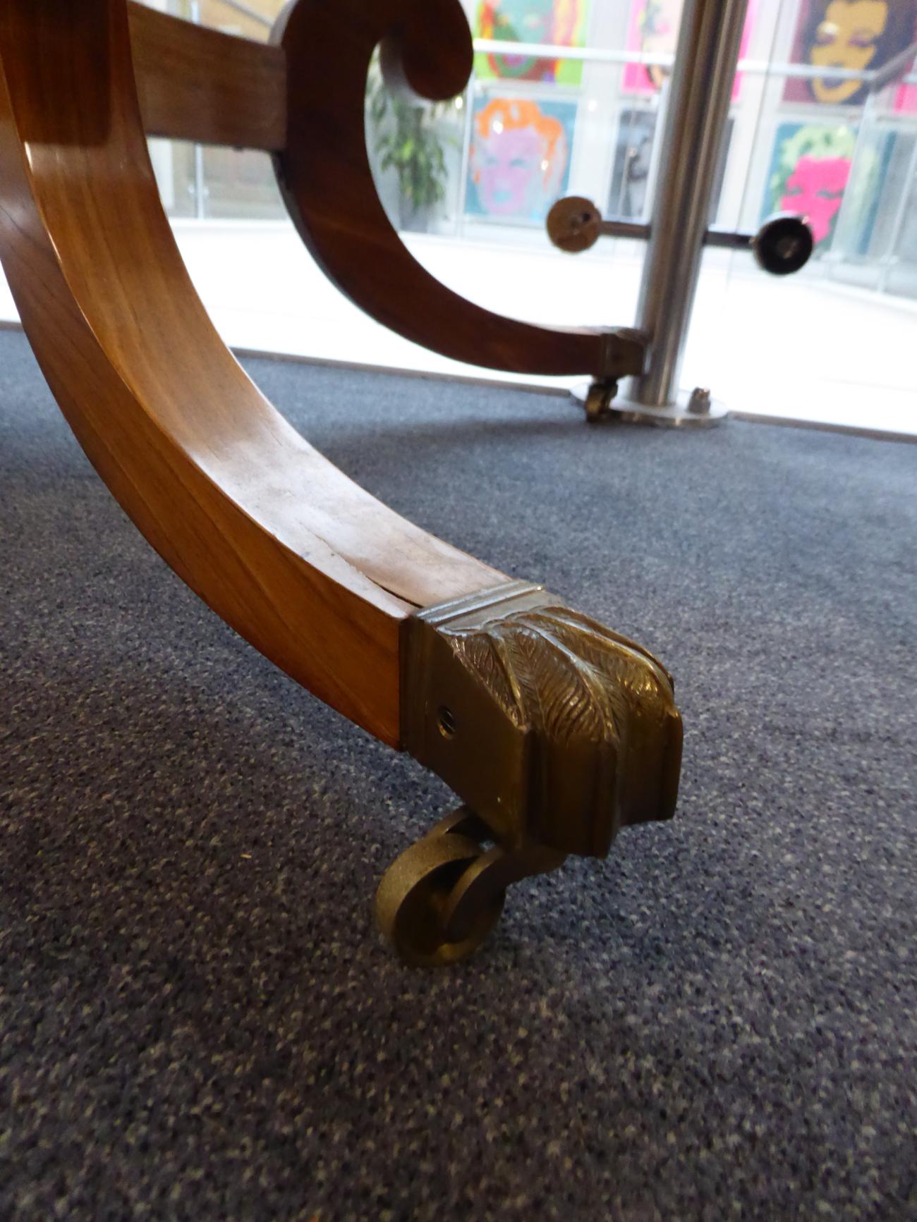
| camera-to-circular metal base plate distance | 112.9cm |
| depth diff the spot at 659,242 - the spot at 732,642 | 38.8cm |
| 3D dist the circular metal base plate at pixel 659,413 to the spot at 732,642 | 44.7cm |
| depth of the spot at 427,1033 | 52.9cm |
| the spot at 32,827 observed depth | 58.3cm |
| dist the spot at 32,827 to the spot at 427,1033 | 21.1cm |
